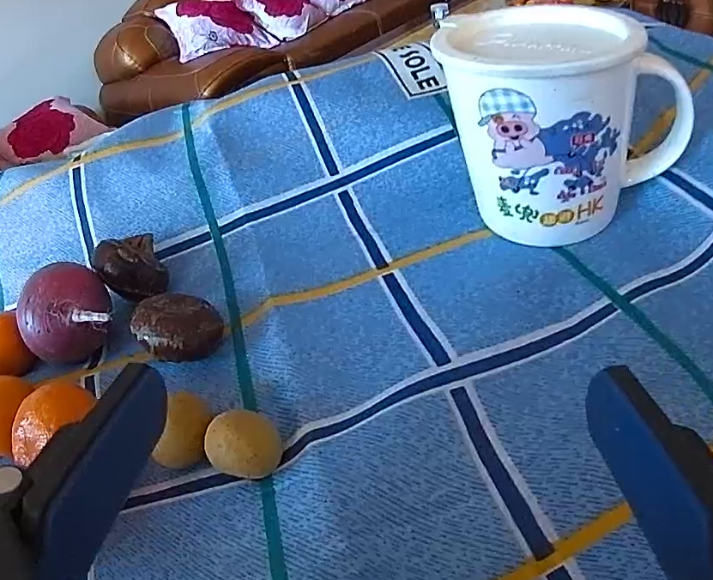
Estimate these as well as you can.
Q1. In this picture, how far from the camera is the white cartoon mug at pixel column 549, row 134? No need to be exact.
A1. The camera is 8 in from the white cartoon mug at pixel column 549, row 134.

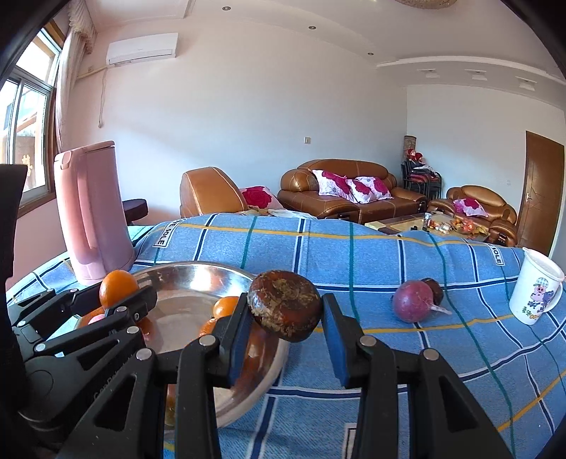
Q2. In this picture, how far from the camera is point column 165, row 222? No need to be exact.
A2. The camera is 15 in from point column 165, row 222.

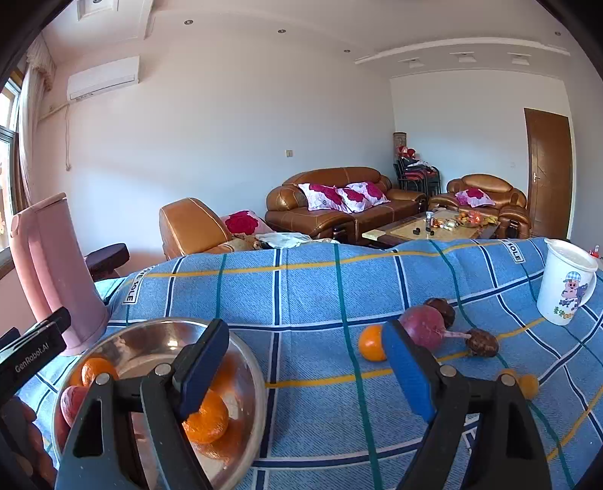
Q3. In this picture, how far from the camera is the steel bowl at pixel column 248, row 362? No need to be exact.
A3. The camera is 7 in from the steel bowl at pixel column 248, row 362.

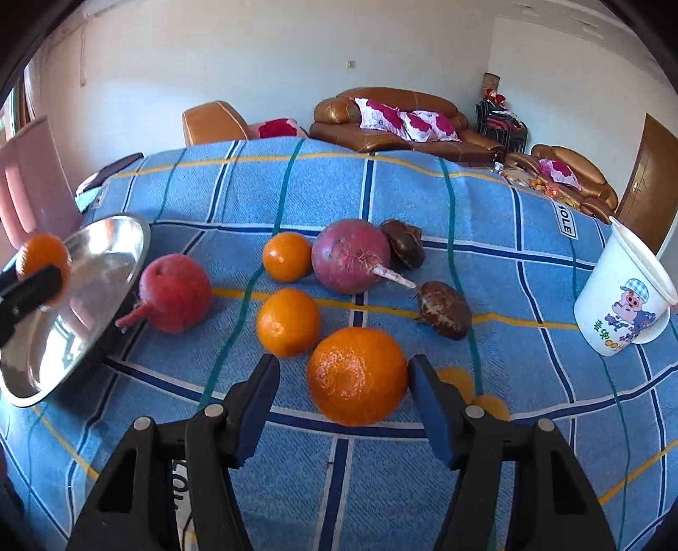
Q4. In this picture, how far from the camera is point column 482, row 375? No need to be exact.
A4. The camera is 6 in from point column 482, row 375.

